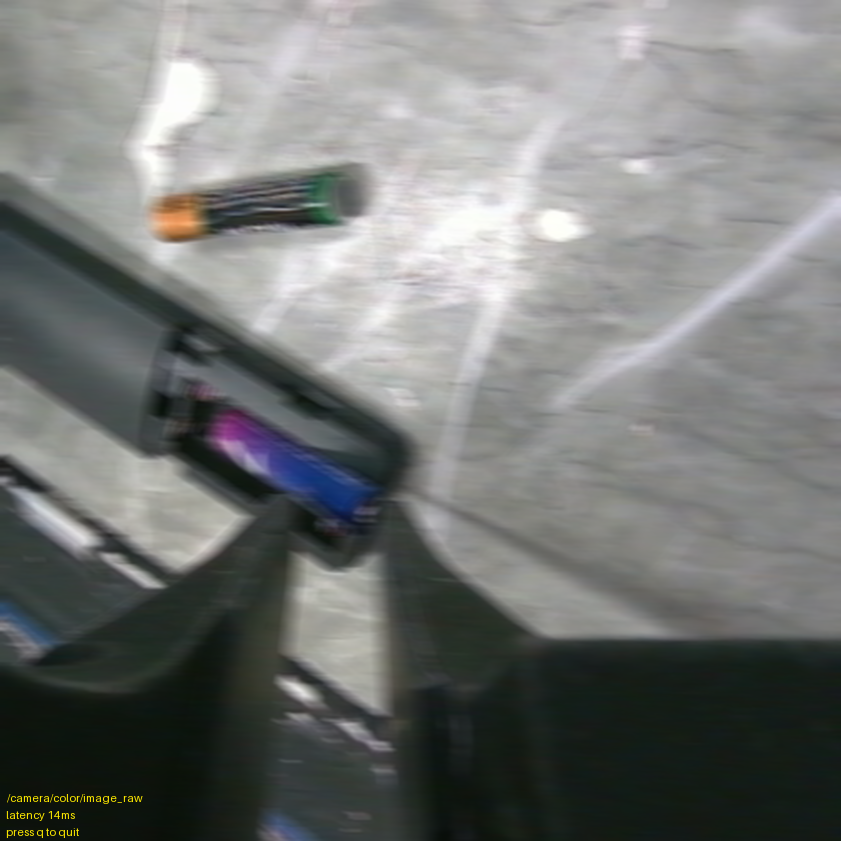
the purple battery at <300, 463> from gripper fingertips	1.5 centimetres
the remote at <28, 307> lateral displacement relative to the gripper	7.5 centimetres to the left
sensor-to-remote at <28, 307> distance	18.1 centimetres
